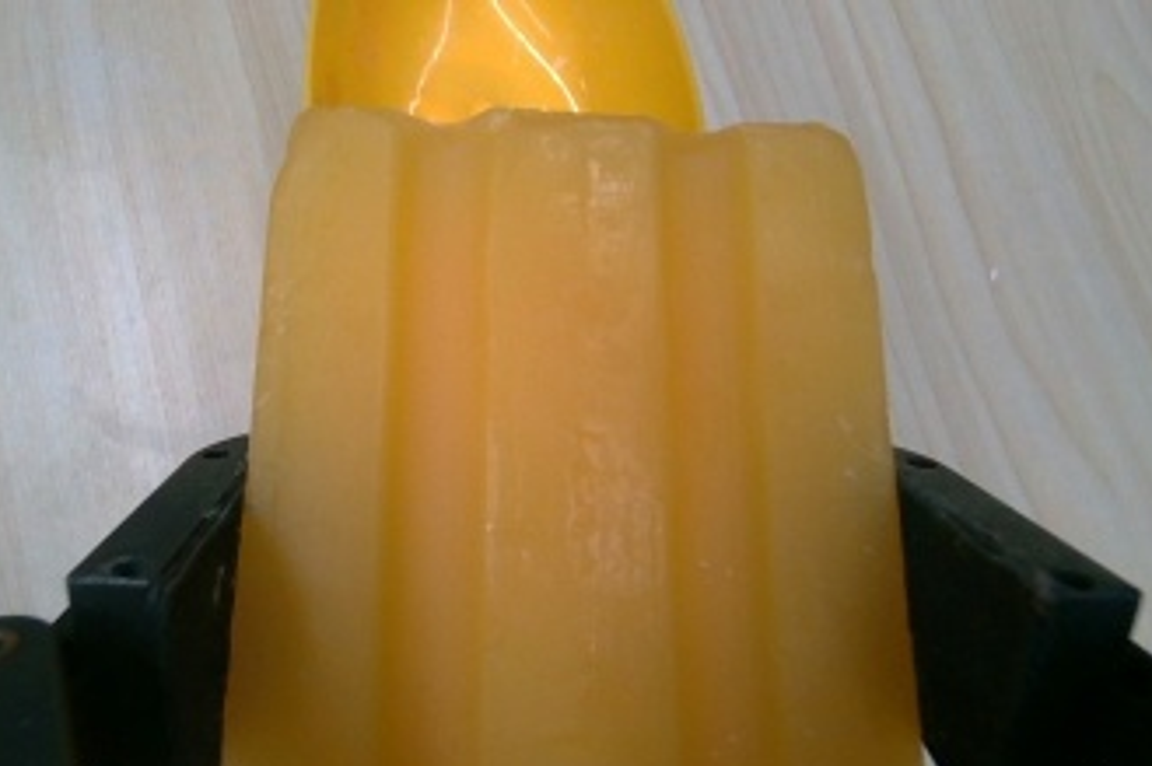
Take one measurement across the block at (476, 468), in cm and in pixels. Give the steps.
Physical size ~ 6.5 cm
Opposite edges: (250, 468), (891, 468)
Apparent size = 891 - 250 = 641 px
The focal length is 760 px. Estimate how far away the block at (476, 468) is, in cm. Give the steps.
Distance = focal length * physical size / apparent size = 760 * 6.5 / 641 = 7.7 cm
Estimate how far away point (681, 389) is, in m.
0.078
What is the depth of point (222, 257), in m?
0.200
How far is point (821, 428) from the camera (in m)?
0.077
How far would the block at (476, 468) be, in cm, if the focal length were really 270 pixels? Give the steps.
Distance = focal length * physical size / apparent size = 270 * 6.5 / 641 = 2.7 cm
